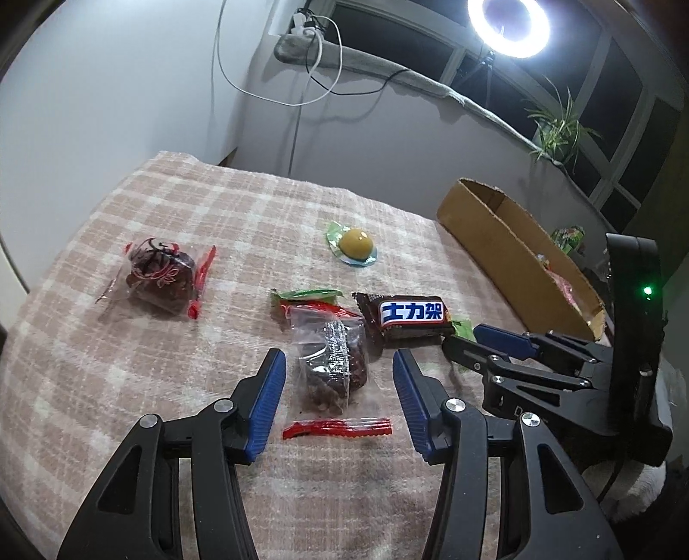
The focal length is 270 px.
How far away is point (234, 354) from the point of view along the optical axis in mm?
130

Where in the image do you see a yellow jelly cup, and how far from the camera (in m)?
(355, 244), 0.207 m

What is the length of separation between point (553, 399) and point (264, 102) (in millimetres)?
713

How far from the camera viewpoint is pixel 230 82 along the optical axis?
36.4 centimetres

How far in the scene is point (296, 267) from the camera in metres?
0.19

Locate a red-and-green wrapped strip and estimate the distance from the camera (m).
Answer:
(308, 297), 0.163 m

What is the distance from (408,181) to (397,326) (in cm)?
61.4

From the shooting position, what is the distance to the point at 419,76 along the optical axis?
45.3 cm

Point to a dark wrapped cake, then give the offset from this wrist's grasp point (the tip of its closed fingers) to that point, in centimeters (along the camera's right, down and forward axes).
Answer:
[162, 276], offset (-9.4, -4.0, -1.2)

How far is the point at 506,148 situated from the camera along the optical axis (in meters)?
0.56

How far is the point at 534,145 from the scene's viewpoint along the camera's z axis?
534 mm

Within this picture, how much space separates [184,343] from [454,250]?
0.28 metres

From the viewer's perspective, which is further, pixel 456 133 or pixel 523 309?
pixel 456 133

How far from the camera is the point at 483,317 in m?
0.22

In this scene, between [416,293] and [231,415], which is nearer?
[231,415]

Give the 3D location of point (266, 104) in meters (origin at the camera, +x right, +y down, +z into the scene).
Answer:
(-0.177, -0.440, 0.514)

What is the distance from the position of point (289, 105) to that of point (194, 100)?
0.29m

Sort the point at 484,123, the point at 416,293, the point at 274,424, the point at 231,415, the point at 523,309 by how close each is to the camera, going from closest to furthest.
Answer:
the point at 231,415, the point at 274,424, the point at 416,293, the point at 523,309, the point at 484,123

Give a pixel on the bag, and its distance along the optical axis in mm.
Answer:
(338, 429), 116 mm

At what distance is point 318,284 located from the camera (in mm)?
186

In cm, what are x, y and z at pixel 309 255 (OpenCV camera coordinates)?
(-2.3, -2.3, 20.2)
